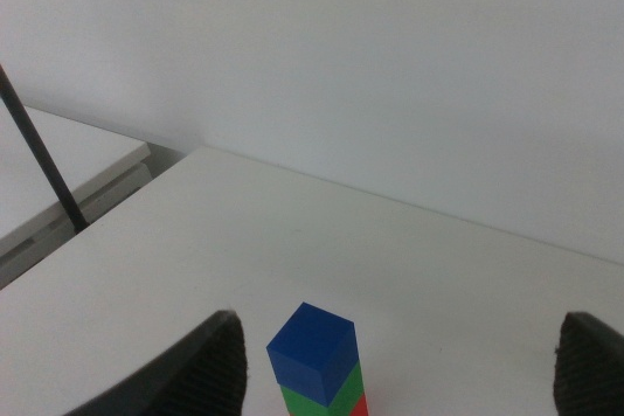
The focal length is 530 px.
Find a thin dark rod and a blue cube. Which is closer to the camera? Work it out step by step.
Thin dark rod: pixel (42, 147), depth ≈ 75.0 cm
Blue cube: pixel (312, 348), depth ≈ 38.9 cm
Compare the depths: 38.9 < 75.0
Closer: blue cube
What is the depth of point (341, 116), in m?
0.737
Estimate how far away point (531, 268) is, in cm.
66.2
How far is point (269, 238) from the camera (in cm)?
70.8
